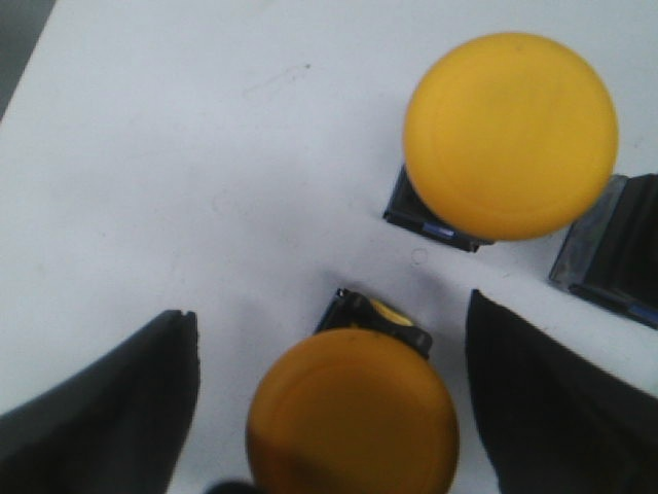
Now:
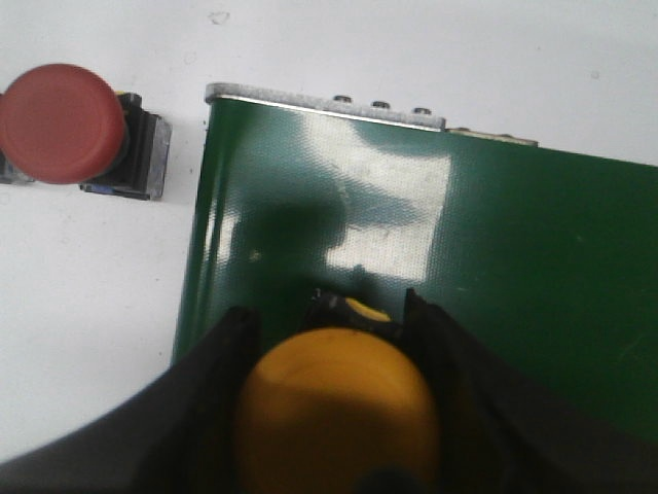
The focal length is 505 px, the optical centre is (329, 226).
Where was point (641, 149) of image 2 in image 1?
out of view
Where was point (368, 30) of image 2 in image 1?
out of view
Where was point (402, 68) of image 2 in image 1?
out of view
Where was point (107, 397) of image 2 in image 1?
out of view
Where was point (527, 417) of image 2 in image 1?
on the gripper
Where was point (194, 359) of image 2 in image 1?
on the gripper
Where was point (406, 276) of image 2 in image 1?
out of view
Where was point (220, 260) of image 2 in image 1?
out of view
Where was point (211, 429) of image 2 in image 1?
on the gripper
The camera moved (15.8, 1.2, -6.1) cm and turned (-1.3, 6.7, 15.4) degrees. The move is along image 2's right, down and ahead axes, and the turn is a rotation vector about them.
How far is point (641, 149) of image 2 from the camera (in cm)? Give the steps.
Same point in image 1: out of view, so can't triangulate
Depth ≈ 24.6 cm
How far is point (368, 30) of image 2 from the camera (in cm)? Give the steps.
Same point in image 1: out of view, so can't triangulate
Depth ≈ 24.2 cm
